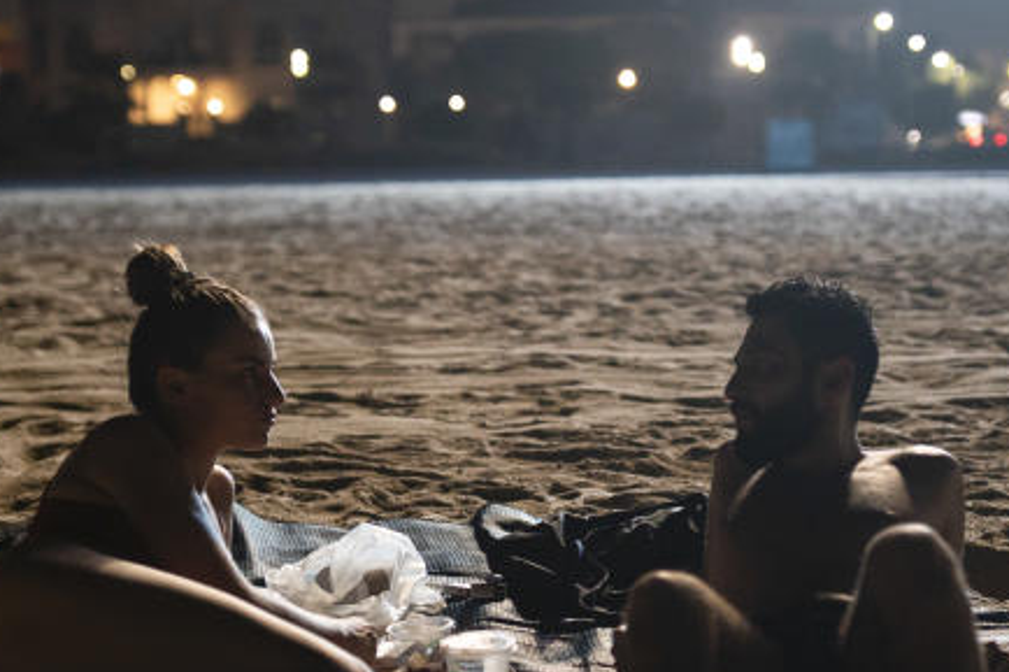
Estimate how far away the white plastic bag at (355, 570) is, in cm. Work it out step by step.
Endpoints: (265, 577), (427, 577)
Physical span: about 36.5 cm
Span in pixels = 427 - 265 = 162 px
Focal length: about 1990 px
Depth = focal length * physical span / span in pixels = 1990 * 36.5 / 162 = 448.4 cm
